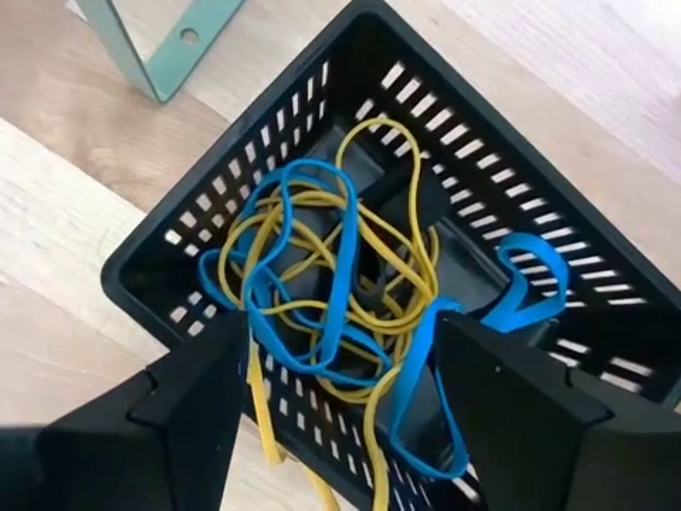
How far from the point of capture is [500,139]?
0.14 m

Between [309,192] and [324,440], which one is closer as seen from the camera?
[324,440]

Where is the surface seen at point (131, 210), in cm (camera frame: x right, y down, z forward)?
(-7.9, -1.7, 16.8)

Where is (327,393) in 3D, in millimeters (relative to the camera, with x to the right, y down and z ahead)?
(-5, 51, 172)

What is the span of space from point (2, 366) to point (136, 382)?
0.13 m

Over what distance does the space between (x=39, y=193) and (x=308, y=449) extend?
0.13 meters

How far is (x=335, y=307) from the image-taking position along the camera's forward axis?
158 mm

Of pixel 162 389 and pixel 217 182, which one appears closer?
pixel 162 389

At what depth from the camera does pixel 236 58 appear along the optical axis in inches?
7.00

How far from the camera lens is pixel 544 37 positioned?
0.21m

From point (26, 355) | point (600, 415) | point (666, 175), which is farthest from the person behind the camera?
point (666, 175)

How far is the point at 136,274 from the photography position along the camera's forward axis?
12.2 centimetres

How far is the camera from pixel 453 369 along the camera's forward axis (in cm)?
9.9

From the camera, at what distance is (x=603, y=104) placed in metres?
0.21

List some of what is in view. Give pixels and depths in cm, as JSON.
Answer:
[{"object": "black basket", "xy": [193, 233], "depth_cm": 14.3}]

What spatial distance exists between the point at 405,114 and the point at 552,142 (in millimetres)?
85

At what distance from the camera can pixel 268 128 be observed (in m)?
0.14

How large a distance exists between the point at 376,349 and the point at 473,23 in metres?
0.14
